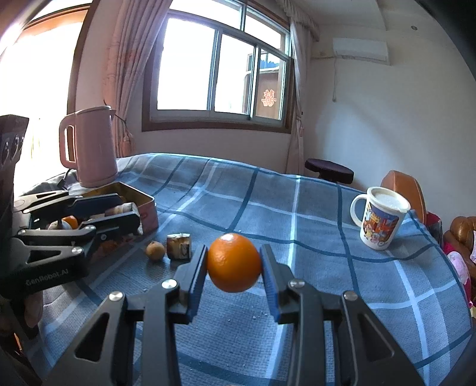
**Question:** The orange located at (x=233, y=262) width? In cm, please. Leave out the unit.
**Answer:** 3.3

